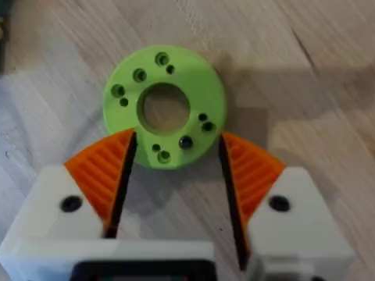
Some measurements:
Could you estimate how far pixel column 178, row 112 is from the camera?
21.7 centimeters
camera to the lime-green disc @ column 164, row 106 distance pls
21.6 centimeters
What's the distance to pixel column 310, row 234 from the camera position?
13.4 centimeters
